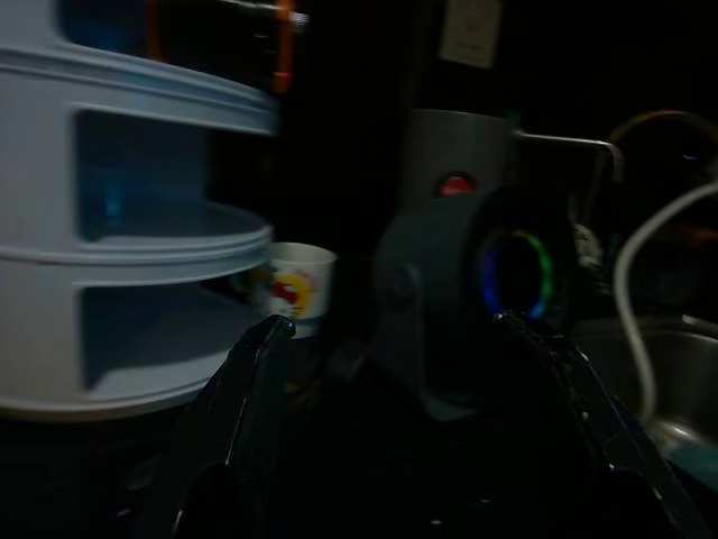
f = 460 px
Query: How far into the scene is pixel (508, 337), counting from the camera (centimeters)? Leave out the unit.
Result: 9.6
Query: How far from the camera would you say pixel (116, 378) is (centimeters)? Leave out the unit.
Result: 32.9
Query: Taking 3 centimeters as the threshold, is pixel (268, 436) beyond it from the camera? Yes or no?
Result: yes
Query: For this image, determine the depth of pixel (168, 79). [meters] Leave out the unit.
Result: 0.260
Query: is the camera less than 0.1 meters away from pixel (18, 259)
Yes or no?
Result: no
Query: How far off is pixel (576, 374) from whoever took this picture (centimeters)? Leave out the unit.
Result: 7.9
